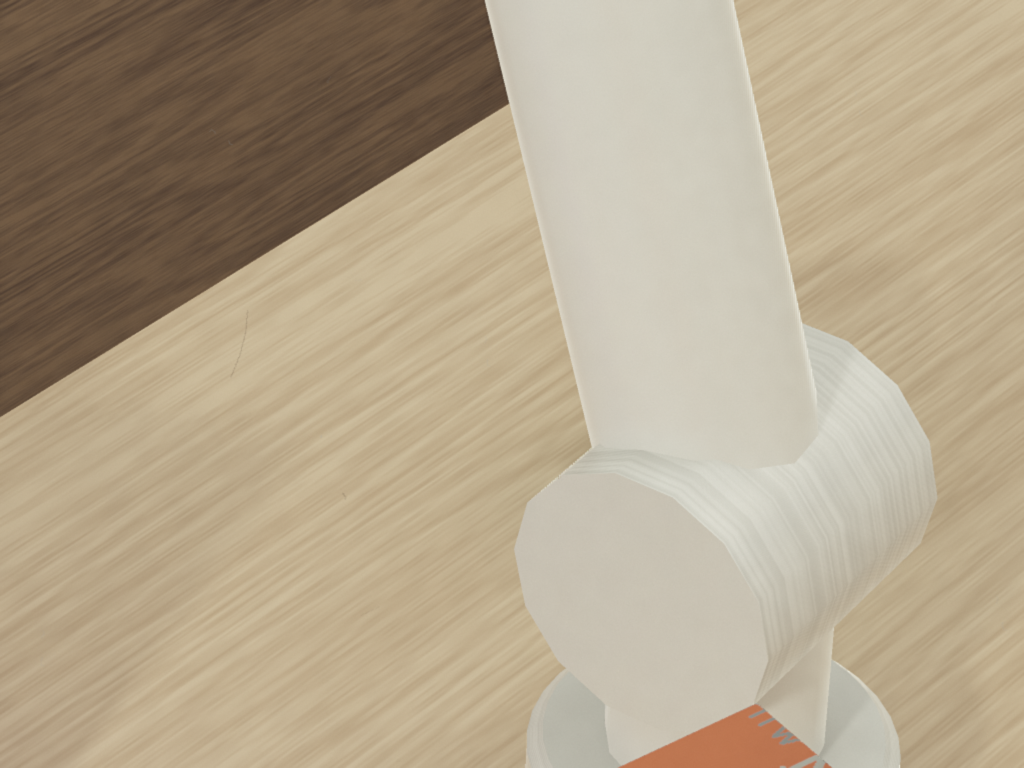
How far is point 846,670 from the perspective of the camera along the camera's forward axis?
1125mm

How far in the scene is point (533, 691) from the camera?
1169mm

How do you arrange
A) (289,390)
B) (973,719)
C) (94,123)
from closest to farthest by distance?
1. (973,719)
2. (289,390)
3. (94,123)

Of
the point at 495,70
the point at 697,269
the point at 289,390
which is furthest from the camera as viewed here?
the point at 495,70

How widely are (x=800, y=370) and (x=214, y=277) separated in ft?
2.528

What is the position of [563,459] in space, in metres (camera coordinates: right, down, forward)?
(0.015, 0.022, 1.253)

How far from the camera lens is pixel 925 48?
1439 mm

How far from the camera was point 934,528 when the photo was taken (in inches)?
48.44

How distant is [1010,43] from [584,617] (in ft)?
1.480

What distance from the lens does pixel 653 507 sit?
101.9 cm

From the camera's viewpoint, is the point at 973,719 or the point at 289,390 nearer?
the point at 973,719

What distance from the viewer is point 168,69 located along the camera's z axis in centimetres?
170.1

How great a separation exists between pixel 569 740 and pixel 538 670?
78 mm

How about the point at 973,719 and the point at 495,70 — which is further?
the point at 495,70

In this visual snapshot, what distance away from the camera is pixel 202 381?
127.9 cm

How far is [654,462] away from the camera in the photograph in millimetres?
1024

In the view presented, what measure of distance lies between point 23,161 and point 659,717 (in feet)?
2.167

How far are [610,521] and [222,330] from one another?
29.6 cm

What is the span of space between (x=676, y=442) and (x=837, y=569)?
0.052 m

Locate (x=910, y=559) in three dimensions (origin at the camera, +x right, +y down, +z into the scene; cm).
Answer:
(11.1, 4.9, 121.9)

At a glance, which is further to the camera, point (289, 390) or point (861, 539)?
point (289, 390)

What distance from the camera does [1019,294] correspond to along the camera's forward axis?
1325 mm

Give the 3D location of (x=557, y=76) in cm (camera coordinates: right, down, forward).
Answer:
(1.0, -6.9, 98.7)
